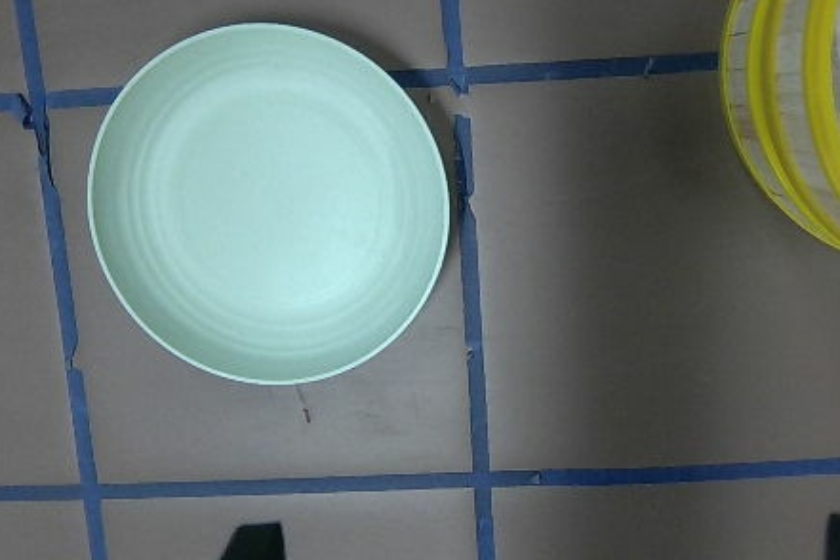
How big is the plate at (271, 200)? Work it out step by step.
Real span ≈ 20.1 cm
Edge pixels: (88, 204), (448, 204)
Span in the image = 448 - 88 = 360 px
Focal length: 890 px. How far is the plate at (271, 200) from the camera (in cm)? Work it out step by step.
Depth = focal length * real span / span in the image = 890 * 20.1 / 360 = 49.7 cm
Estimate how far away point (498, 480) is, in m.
0.548
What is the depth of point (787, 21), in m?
0.382
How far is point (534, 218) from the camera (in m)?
0.511
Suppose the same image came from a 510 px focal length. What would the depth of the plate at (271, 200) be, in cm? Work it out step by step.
Depth = focal length * real span / span in the image = 510 * 20.1 / 360 = 28.5 cm
